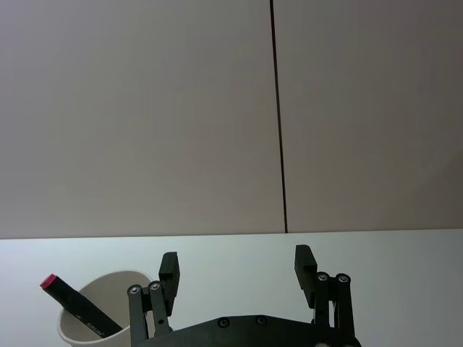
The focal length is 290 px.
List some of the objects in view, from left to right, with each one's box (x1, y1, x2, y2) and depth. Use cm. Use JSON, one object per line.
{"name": "black marker", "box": [41, 274, 122, 338], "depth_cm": 26.2}
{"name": "white cup", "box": [58, 270, 150, 347], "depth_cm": 30.6}

